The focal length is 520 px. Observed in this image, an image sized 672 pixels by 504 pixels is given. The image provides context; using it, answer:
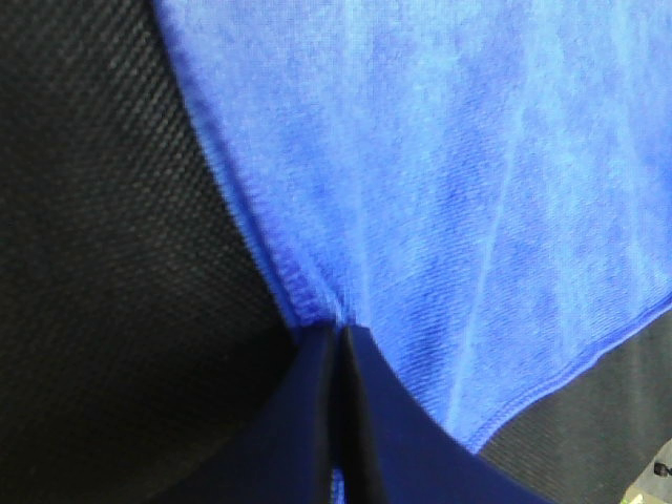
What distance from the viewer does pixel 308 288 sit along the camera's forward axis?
0.117 m

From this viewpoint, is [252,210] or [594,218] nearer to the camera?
[252,210]

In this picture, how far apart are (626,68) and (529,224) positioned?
3.77 inches

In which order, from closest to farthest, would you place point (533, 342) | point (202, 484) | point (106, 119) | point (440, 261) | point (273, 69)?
1. point (202, 484)
2. point (106, 119)
3. point (273, 69)
4. point (440, 261)
5. point (533, 342)

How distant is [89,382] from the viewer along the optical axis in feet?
0.297

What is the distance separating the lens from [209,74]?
0.330 feet

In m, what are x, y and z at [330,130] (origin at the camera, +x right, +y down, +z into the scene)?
(-0.001, -0.023, 0.120)

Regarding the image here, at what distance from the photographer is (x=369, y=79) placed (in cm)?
12.7

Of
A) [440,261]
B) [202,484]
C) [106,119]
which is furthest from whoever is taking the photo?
[440,261]

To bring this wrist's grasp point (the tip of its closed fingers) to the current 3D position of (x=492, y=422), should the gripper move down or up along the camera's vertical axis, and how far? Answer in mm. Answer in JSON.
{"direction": "down", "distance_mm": 30}

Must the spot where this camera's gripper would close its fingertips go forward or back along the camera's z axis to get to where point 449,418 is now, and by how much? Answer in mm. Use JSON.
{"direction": "forward", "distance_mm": 29}

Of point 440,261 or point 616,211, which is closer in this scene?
point 440,261

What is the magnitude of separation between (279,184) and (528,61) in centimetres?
10.5

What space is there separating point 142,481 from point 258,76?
8.2cm

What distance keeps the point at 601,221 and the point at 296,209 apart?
0.150 meters

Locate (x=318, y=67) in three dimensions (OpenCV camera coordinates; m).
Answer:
(-0.003, -0.036, 0.117)

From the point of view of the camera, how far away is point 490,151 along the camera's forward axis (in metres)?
0.159

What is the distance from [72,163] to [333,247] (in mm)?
58

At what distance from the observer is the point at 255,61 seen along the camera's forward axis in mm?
107

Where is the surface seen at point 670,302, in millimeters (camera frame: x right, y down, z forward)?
(163, 36, 253)

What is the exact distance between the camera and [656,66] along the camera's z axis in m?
0.239

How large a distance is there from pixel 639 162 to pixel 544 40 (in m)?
0.092

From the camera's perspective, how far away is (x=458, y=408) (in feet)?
0.506

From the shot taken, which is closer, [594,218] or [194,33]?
[194,33]

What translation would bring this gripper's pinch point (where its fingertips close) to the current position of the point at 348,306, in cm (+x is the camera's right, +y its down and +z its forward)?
(0.3, -1.3, 0.4)

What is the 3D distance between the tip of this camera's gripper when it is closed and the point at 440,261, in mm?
45

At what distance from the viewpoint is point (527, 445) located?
7.19 inches
